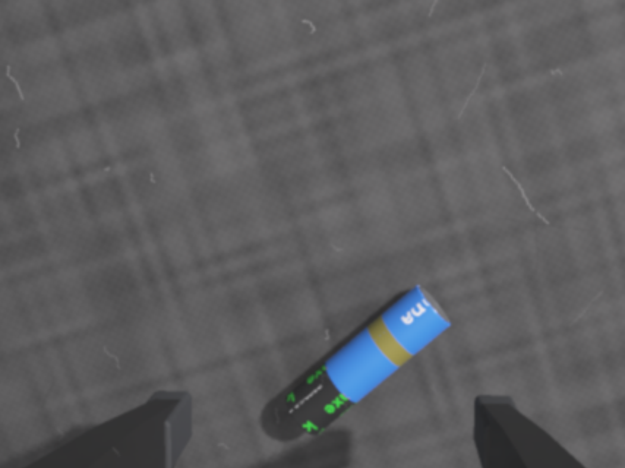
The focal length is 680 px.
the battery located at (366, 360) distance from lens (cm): 18.8
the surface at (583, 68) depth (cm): 18.0
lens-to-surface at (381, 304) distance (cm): 19.9
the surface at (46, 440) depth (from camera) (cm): 21.8
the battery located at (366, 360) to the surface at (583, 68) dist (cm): 10.0
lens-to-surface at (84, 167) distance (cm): 19.9
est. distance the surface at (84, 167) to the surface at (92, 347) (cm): 5.3
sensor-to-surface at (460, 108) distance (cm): 18.6
